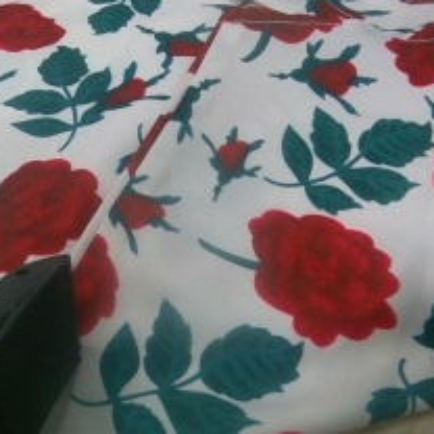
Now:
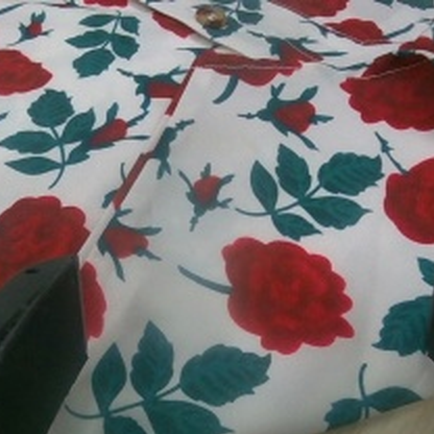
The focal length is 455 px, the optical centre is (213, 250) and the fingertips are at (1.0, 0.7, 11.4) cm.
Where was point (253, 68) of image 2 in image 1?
[288, 24]
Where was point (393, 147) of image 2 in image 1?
out of view
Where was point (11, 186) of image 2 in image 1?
[17, 149]
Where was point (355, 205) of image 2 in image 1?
[401, 178]
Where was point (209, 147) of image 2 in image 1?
[236, 109]
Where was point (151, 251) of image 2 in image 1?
[168, 222]
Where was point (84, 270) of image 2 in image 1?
[93, 244]
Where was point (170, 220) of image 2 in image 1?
[190, 188]
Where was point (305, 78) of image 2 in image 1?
[346, 35]
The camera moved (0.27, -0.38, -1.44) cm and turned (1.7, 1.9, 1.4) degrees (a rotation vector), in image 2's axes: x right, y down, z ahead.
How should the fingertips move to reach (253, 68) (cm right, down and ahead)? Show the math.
In image 1: (288, 24)
Lens distortion: small
With the camera's turn undone = (288, 24) rotated by (-1.7, -1.9, -1.4) degrees = (266, 40)
Disparity in y = 40 − 68 = -28 px
Pixels from centre = 40 − 250 = -210 px
Depth = (focal length × move down − pixels from centre × move ahead) ÷ disparity = (455 × (-0.38) − (-210) × (-1.44)) ÷ (-28) = (-172.9 − 302.4) ÷ (-28) = -475.3 ÷ (-28) = 17.0 cm
Right of the camera = (x − centre x) × depth ÷ focal length = (253 − 213) × 17.0 ÷ 455 = 1.5 cm
Down from the camera = (y − centre y) × depth ÷ focal length = (68 − 250) × 17.0 ÷ 455 = -6.8 cm
Offset = (right, down, depth) − fingertips = (1.5, -6.8, 17.0) − (1.0, 0.7, 11.4) = (0.5, -7.5, 5.6) cm
Between the fingers? no
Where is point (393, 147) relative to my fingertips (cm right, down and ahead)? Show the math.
In image 1: out of view, so can't triangulate
Estimated depth ≈ 15.1 cm
Right of the camera = (x − centre x) × depth ÷ focal length = (393 − 213) × 15.1 ÷ 455 = 6.0 cm
Down from the camera = (y − centre y) × depth ÷ focal length = (147 − 250) × 15.1 ÷ 455 = -3.4 cm
Offset = (right, down, depth) − fingertips = (6.0, -3.4, 15.1) − (1.0, 0.7, 11.4) = (5.0, -4.1, 3.7) cm
Between the fingers? no
